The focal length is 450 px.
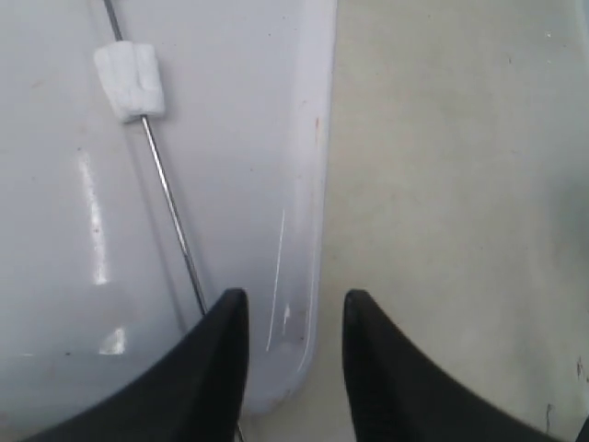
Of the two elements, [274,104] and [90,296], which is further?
[274,104]

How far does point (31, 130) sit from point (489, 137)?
0.371 m

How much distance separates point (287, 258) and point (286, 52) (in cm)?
10.7

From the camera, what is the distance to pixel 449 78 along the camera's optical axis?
372mm

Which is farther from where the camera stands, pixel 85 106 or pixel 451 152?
pixel 451 152

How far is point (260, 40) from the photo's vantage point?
0.739 ft

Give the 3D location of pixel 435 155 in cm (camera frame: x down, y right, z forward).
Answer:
(-3.4, 10.6, 33.7)

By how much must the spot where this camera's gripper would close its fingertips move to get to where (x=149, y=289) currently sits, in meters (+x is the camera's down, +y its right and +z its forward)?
(0.001, -0.054, 0.046)

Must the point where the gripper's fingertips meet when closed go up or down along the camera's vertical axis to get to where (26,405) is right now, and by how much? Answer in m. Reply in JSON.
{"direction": "down", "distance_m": 0.028}

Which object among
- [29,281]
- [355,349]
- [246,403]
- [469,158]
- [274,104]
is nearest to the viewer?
[355,349]

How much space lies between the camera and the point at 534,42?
544 millimetres

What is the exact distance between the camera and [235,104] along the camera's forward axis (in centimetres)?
20.7

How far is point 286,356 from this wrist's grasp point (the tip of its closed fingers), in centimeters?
8.7

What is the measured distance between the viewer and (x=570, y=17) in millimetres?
682

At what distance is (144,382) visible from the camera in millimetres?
73

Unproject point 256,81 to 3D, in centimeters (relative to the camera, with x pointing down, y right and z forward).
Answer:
(-5.7, -1.8, 21.8)

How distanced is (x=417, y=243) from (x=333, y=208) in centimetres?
8.4

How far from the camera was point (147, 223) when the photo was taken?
169 millimetres

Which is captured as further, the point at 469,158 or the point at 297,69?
the point at 469,158

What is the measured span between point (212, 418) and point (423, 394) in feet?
0.110

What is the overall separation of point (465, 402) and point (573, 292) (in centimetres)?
52.6

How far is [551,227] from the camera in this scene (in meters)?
0.489

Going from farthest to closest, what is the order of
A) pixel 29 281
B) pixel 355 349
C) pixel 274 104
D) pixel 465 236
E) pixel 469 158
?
pixel 469 158 → pixel 465 236 → pixel 274 104 → pixel 29 281 → pixel 355 349

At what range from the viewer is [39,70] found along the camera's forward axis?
0.151 meters

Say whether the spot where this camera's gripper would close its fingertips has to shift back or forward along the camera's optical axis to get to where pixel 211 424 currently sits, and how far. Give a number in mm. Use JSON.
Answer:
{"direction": "back", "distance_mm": 49}

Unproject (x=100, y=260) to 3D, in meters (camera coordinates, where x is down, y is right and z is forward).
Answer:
(0.020, -0.066, 0.156)

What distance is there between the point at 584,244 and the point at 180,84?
0.563m
